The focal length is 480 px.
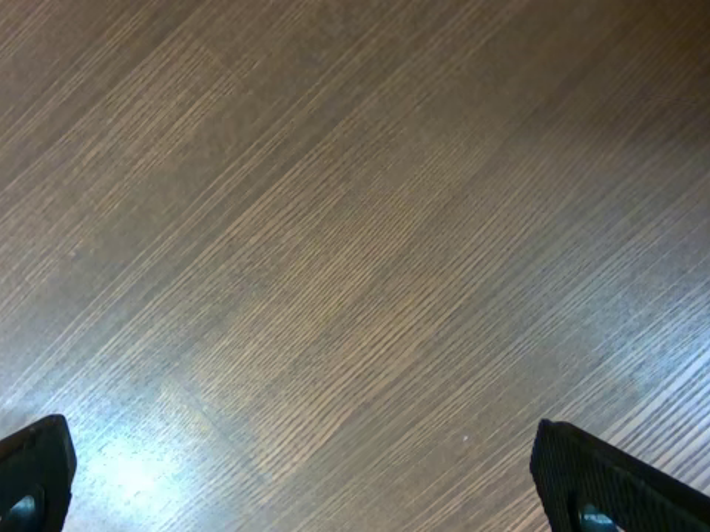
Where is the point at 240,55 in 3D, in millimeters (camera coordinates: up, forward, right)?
(135, 301, -74)

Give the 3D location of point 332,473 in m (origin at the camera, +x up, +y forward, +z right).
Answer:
(-0.133, 0.306, -0.015)

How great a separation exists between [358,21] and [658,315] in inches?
10.18

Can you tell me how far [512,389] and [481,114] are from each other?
17.1 centimetres

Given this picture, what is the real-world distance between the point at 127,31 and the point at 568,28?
0.914 ft

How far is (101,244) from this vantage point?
0.302 metres

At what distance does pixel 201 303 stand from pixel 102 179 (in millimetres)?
105

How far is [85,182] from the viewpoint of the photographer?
0.302m

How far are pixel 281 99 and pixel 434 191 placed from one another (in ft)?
0.369

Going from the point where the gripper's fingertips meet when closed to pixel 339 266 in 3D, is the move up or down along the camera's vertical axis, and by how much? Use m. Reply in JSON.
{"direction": "up", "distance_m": 0.034}

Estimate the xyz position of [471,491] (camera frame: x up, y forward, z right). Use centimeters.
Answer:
(-14.1, 30.6, 7.2)

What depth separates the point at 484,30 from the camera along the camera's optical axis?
0.991ft

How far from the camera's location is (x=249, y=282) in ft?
0.996

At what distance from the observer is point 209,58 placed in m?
0.301

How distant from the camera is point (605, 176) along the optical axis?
0.304 meters

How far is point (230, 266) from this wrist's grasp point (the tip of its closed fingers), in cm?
22.3

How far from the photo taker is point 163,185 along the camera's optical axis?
11.89 inches

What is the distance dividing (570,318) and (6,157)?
1.245 ft

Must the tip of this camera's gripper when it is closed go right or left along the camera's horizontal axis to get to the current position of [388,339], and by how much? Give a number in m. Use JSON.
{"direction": "right", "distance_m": 0.028}

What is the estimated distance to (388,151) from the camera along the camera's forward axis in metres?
0.303

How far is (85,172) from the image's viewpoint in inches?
11.87

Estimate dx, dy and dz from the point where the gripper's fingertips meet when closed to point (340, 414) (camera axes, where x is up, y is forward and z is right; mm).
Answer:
(-60, 210, -1)
